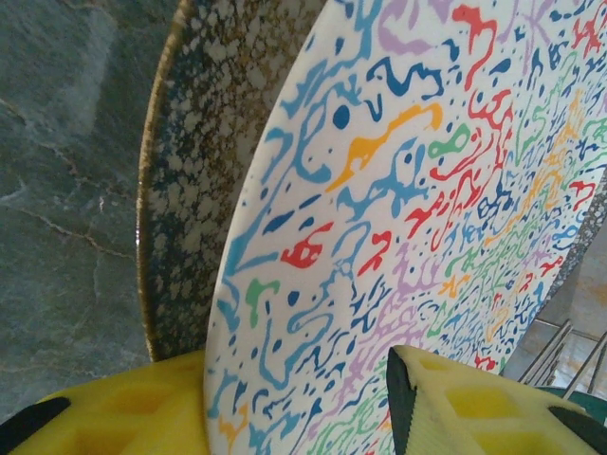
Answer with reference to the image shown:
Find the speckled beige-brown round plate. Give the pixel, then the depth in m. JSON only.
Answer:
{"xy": [205, 141], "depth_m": 0.074}

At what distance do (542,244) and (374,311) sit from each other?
6.03 inches

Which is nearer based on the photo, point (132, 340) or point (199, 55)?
point (199, 55)

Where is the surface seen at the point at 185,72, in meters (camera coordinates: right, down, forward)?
(-0.020, -0.027, 0.064)

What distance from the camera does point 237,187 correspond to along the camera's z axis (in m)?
0.09

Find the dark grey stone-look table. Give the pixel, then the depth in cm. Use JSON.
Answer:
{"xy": [67, 190], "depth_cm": 7.9}

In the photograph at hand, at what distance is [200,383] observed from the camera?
79 mm

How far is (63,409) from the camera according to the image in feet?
0.21

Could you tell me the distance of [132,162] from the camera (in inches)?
3.33

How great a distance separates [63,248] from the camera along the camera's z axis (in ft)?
0.27

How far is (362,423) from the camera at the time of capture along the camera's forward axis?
14.1 cm

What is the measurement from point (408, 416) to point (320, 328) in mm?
31

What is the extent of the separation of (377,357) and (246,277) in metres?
0.08

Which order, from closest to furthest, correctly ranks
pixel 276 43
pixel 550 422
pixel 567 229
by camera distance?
pixel 550 422, pixel 276 43, pixel 567 229

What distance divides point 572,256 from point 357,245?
23.3cm

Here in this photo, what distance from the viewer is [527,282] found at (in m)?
0.22

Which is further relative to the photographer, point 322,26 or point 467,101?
point 467,101

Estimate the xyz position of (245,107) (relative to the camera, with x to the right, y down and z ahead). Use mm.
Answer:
(-12, -26, 81)

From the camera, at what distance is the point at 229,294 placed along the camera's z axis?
7.1 cm
